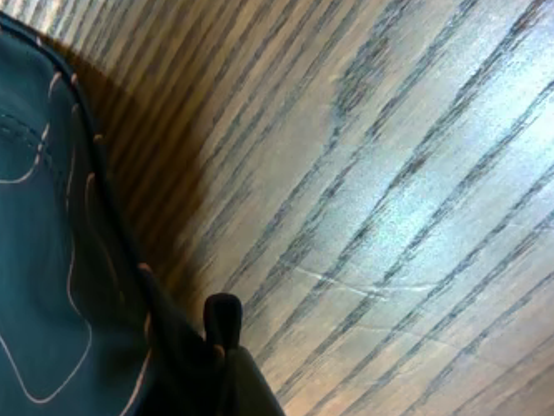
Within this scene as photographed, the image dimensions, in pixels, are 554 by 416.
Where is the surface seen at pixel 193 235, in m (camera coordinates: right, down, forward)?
(-0.018, 0.006, 0.117)

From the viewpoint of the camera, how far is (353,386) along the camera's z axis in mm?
142

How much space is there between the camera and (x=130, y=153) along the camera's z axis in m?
0.106

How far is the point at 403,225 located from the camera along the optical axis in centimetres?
11.6

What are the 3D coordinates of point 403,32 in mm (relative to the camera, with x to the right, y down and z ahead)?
(22, -30, 95)

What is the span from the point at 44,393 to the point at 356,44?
0.120 m

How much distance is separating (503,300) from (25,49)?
0.113 m

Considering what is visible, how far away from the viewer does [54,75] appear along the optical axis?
9.6cm

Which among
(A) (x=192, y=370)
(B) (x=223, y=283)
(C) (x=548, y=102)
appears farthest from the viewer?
(B) (x=223, y=283)

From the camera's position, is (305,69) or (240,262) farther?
(240,262)

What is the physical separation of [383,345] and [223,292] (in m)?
0.041

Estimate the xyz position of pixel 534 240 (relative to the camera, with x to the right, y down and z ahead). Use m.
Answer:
(0.053, 0.006, 0.119)

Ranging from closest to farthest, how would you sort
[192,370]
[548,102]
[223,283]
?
[192,370], [548,102], [223,283]

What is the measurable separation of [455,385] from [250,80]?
9.3 centimetres

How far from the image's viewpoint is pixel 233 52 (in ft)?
0.314

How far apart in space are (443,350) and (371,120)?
6.3 cm

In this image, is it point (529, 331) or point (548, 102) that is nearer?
point (548, 102)

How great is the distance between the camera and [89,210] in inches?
4.45

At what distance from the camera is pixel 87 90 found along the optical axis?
99mm

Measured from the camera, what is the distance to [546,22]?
9.5 centimetres

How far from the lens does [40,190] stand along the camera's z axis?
0.358 ft
